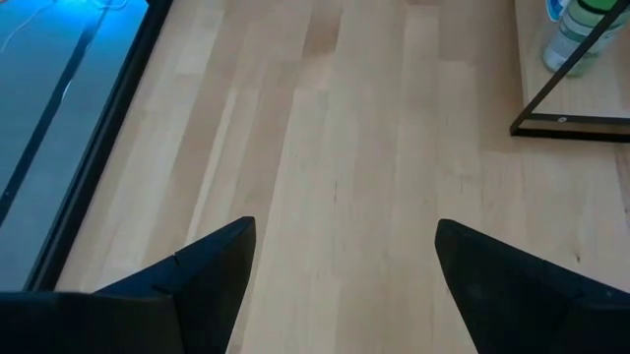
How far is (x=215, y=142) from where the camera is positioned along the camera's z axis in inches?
16.90

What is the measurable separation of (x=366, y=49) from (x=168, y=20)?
1.150ft

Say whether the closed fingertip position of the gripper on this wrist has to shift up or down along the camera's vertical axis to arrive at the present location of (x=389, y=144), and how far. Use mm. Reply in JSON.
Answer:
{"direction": "up", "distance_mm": 63}

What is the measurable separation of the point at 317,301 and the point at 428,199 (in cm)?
16.6

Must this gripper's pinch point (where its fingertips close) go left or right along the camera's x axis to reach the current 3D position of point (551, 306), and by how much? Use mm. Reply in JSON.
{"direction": "right", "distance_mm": 34}

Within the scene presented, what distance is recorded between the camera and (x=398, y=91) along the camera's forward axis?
42.6 centimetres

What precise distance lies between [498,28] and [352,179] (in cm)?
31.3

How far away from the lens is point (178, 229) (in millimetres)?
383

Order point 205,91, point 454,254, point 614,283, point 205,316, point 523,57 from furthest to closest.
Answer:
1. point 205,91
2. point 523,57
3. point 614,283
4. point 454,254
5. point 205,316

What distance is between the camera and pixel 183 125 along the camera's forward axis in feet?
1.47

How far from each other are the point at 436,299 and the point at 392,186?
5.07 inches

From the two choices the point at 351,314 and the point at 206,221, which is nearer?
the point at 351,314

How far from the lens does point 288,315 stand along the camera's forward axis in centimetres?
32.6

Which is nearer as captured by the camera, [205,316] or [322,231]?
[205,316]

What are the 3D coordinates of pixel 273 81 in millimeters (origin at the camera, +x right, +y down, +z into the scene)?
(-65, -143, 462)

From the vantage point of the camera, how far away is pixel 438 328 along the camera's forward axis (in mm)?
305

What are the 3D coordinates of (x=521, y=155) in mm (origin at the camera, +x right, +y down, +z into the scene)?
(236, -28, 367)

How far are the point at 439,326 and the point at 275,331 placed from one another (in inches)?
6.37

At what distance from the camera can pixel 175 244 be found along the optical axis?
37.5 centimetres

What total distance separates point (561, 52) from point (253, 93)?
371 millimetres

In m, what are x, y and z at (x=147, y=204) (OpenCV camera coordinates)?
(-0.216, 0.031, 0.402)

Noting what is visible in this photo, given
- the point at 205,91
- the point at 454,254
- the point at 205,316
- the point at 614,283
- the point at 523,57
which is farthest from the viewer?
the point at 205,91

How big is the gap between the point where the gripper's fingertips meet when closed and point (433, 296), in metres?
0.25

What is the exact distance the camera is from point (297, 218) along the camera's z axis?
14.54 inches

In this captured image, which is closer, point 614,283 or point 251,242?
point 251,242

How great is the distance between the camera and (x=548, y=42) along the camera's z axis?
374mm

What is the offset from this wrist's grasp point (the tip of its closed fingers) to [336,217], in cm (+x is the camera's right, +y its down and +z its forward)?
(1.1, 2.5, 25.4)
